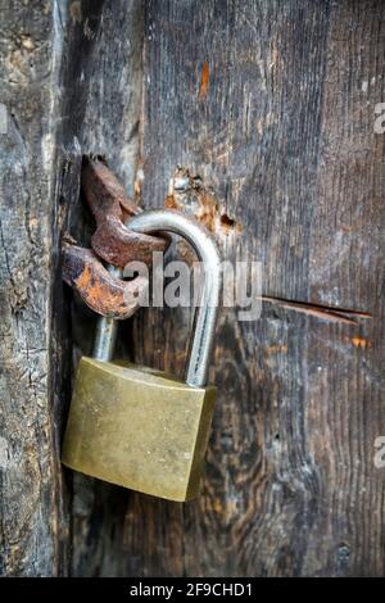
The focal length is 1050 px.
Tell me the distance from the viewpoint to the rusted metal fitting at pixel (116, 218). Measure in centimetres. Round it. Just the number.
31

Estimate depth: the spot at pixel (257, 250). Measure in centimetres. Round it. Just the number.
33

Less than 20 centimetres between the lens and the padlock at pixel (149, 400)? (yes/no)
no

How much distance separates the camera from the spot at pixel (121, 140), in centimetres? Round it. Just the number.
33

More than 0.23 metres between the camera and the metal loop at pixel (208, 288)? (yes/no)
yes

